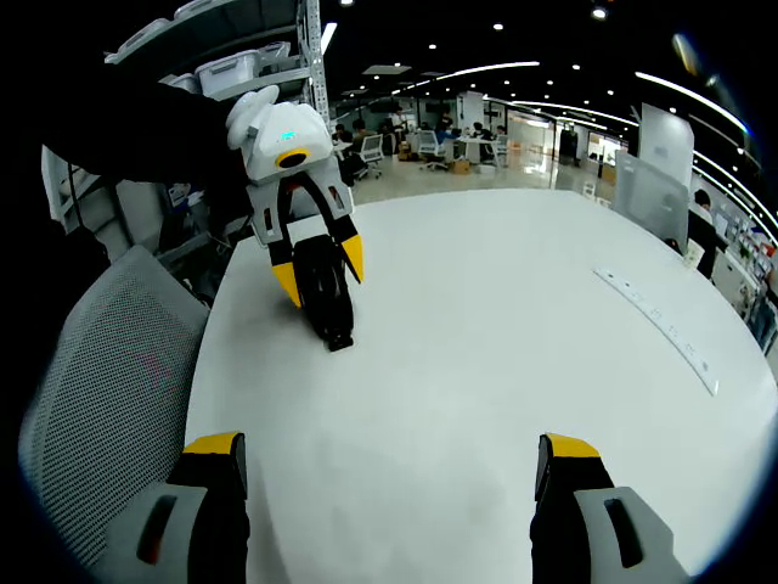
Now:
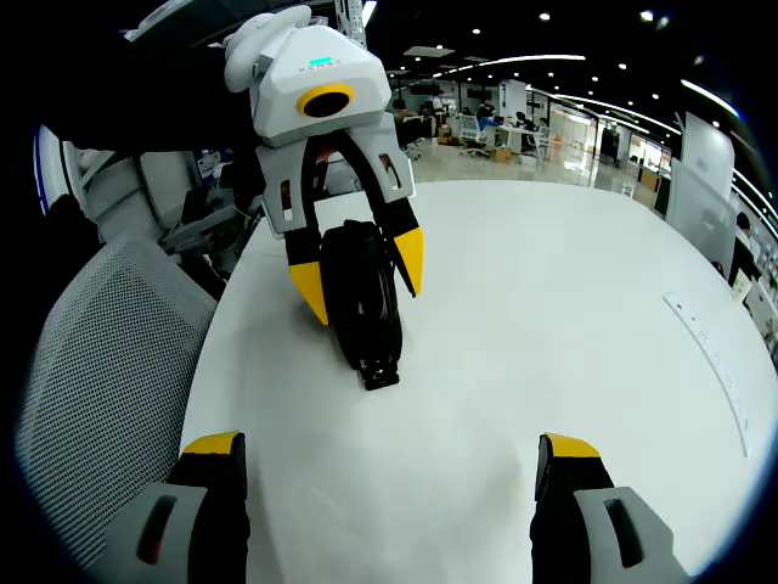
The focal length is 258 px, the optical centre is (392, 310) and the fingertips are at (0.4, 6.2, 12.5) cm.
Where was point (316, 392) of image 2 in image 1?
[295, 360]
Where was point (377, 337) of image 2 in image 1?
[335, 312]
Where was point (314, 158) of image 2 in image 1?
[285, 191]
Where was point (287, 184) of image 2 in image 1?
[268, 210]
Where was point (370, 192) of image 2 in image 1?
[324, 214]
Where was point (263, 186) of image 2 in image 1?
[252, 212]
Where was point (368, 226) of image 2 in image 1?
[325, 237]
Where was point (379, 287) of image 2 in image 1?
[333, 277]
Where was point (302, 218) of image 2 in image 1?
[279, 233]
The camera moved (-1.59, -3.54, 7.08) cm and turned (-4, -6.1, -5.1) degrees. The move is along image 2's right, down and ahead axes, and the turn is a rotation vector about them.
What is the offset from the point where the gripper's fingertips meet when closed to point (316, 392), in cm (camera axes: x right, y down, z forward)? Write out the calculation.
In image 1: (295, 360)
Lens distortion: small
Corrected for the turn = (295, 360) rotated by (4, 6.1, 5.1) degrees = (323, 333)
Parallax in y = 333 − 392 = -59 px
Pixels from centre = 333 − 310 = 23 px
Depth = (focal length × move down − pixels from centre × move ahead) / parallax = (258 × (-3.54) − 23 × 7.08) / (-59) = (-913.32 − 162.84) / (-59) = -1076.16 / (-59) = 18.2 cm
Right of the camera ≈ -5.8 cm
Down from the camera ≈ 6.3 cm
From the fingertips = (right, down, depth) − fingertips = (-5.8, 6.3, 18.2) − (0.4, 6.2, 12.5) = (-6.2, 0.1, 5.7) cm
Between the fingers? no
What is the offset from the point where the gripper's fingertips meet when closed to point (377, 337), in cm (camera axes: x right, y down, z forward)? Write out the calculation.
In image 1: (335, 312)
Lens distortion: small
Corrected for the turn = (335, 312) rotated by (4, 6.1, 5.1) degrees = (364, 290)
Parallax in y = 290 − 337 = -47 px
Pixels from centre = 290 − 310 = -20 px
Depth = (focal length × move down − pixels from centre × move ahead) / parallax = (258 × (-3.54) − (-20) × 7.08) / (-47) = (-913.32 − (-141.6)) / (-47) = -771.72 / (-47) = 16.4 cm
Right of the camera = (x − centre x) × depth / focal length = (377 − 392) × 16.4 / 258 = -1.0 cm
Down from the camera = (y − centre y) × depth / focal length = (337 − 310) × 16.4 / 258 = 1.7 cm
From the fingertips = (right, down, depth) − fingertips = (-1.0, 1.7, 16.4) − (0.4, 6.2, 12.5) = (-1.4, -4.5, 3.9) cm
Between the fingers? no
